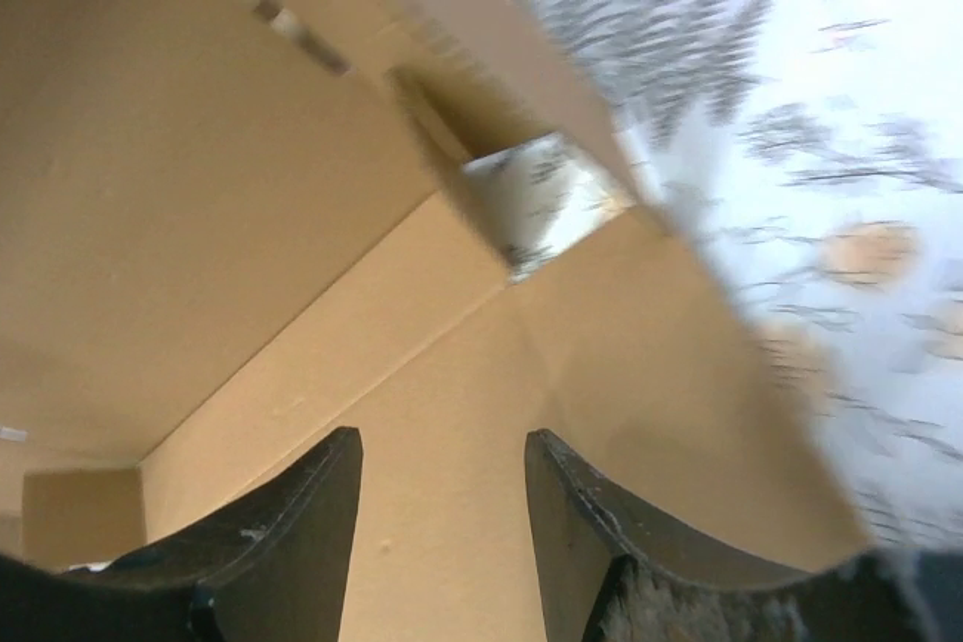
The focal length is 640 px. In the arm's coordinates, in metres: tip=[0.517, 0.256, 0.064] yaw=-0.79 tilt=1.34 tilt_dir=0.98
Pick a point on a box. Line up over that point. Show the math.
Box: at (159, 269)
Spot straight below the gripper: (562, 479)
Offset right in the image ≈ -0.135 m
Offset up in the image ≈ 0.091 m
Image right, in the arm's axes = (cos(yaw), sin(yaw)) = (cos(-0.79), sin(-0.79)) = (0.704, -0.710)
Image up, in the arm's axes = (-sin(yaw), cos(yaw)) = (0.710, 0.704)
Move = offset right × image right + offset up × image up = -0.135 × (0.704, -0.710) + 0.091 × (0.710, 0.704) = (-0.030, 0.160) m
Target = tip + move = (0.517, 0.256) + (-0.030, 0.160) = (0.487, 0.416) m
Length of the move = √((-0.030)² + 0.160²) = 0.163 m
Lined up to begin with (within 0.02 m)? 0.163 ≥ 0.02, so no
